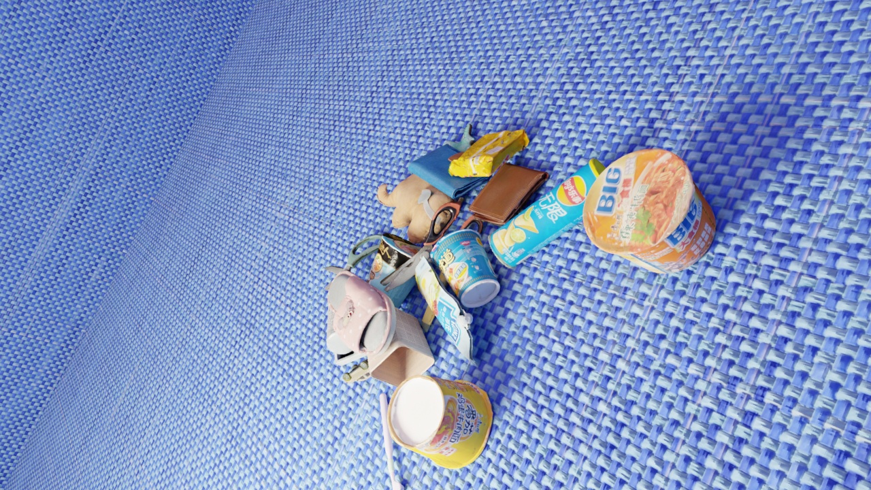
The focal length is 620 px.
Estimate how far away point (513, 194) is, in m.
1.076
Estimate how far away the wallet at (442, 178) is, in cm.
119.3
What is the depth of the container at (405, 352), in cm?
111.9
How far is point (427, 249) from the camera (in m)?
1.119
